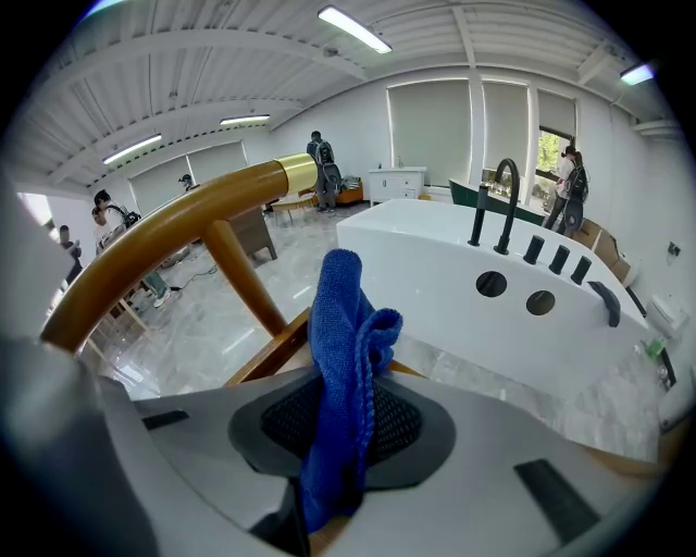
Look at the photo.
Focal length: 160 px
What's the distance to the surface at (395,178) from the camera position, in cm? 256.3 cm
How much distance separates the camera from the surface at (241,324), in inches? 43.3 in
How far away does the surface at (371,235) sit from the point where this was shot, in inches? 26.2 in
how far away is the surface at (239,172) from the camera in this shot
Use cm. 8.1 cm
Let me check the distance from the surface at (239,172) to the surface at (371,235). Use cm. 62.9 cm
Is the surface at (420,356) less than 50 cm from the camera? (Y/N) N
